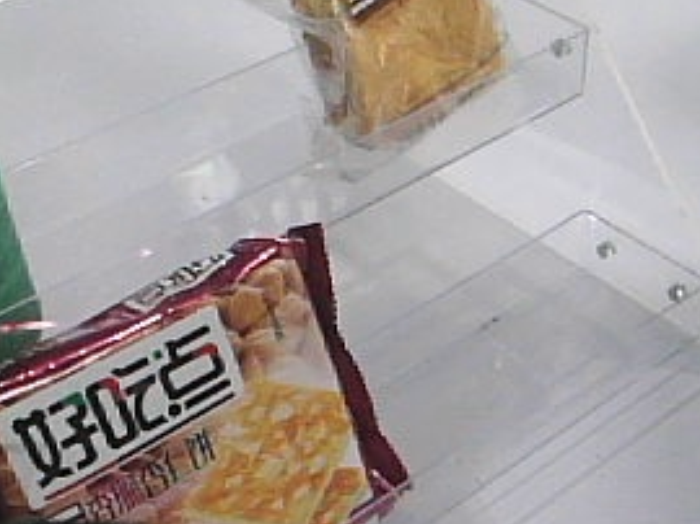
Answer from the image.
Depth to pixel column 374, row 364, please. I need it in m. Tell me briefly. I'd estimate 0.576 m.
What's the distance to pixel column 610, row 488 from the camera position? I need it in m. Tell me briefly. I'd say 0.505 m.
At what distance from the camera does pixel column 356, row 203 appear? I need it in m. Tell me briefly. I'd estimate 0.503 m.
